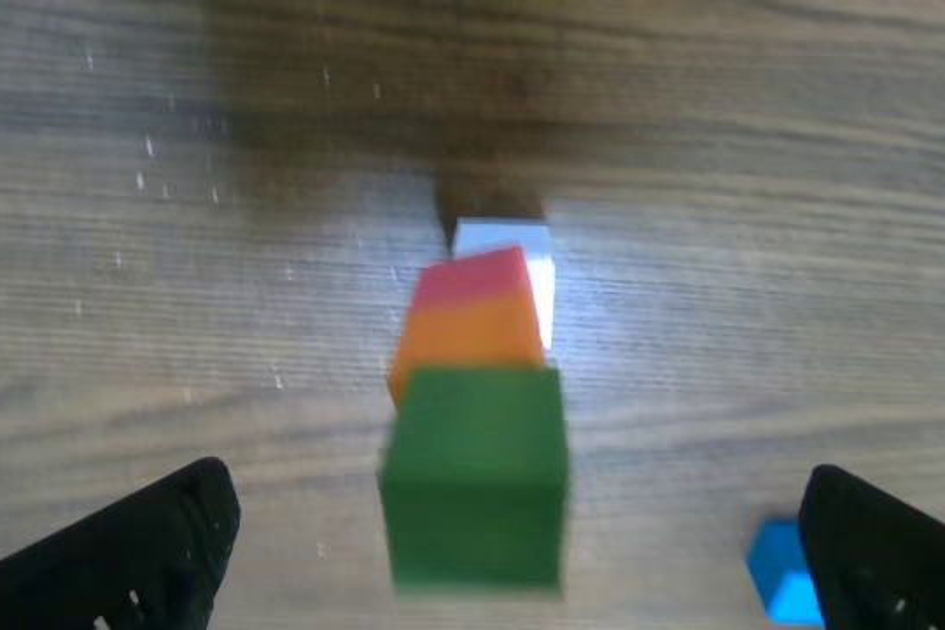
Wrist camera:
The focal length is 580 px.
Set the gripper width for the green cube near (471, 482): how wide is it?
approx. 25 mm
Which of these two is further from the camera: the green cube near (471, 482), the blue cube near (776, 560)?
the blue cube
What's the 3D distance the green cube near (471, 482) to the blue cube near (776, 560)?
approx. 188 mm
